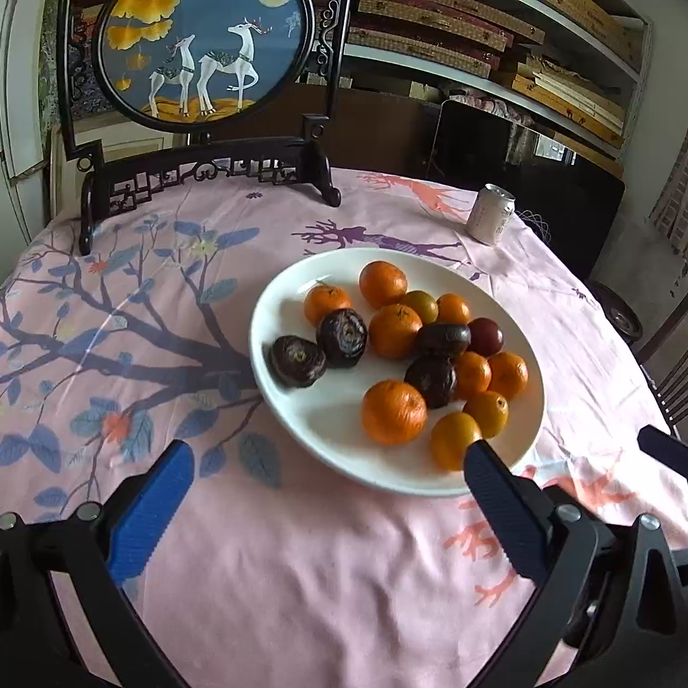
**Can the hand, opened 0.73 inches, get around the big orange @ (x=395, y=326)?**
No

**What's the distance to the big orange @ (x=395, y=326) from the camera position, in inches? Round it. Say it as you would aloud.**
Ten inches

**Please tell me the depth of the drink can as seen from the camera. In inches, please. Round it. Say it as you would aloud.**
Seventeen inches

